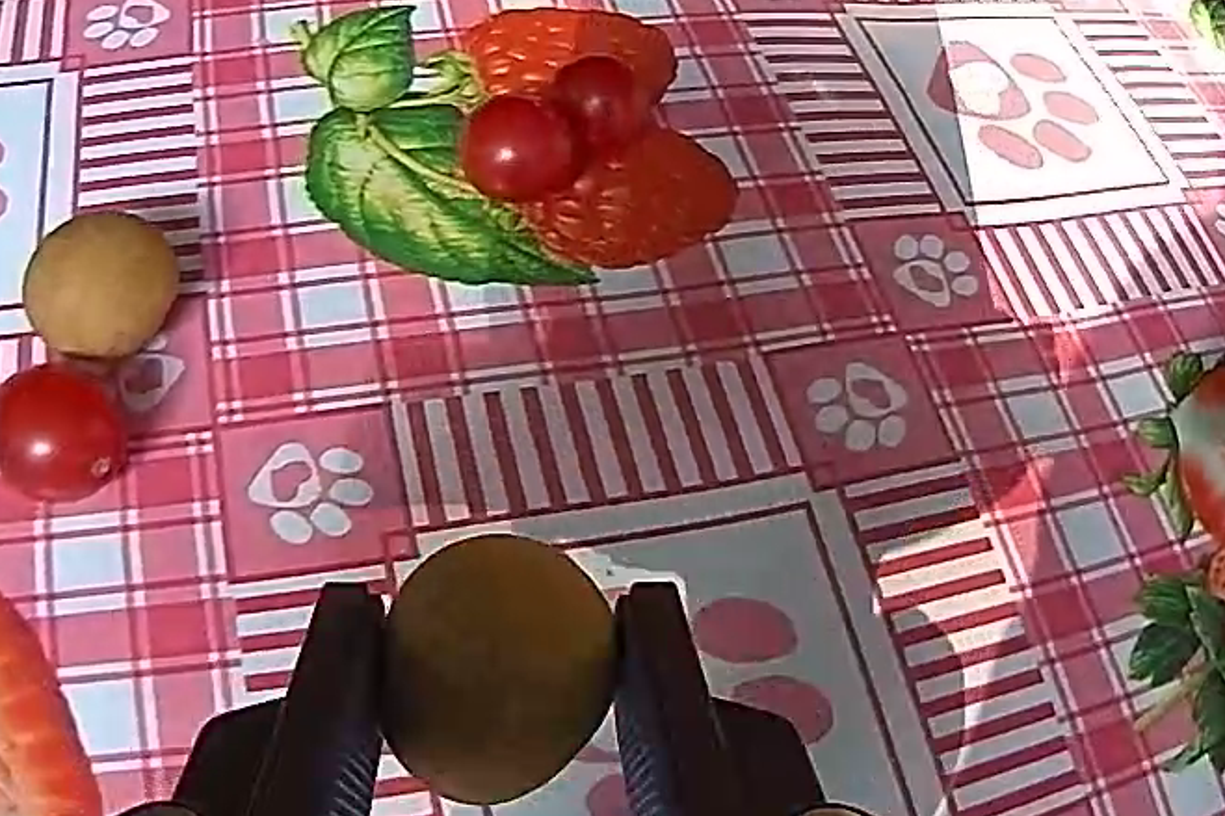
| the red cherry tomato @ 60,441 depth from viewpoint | 16.7 cm |
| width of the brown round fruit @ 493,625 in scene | 2.2 cm |
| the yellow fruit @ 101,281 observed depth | 18.0 cm |
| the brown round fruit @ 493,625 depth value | 10.9 cm |
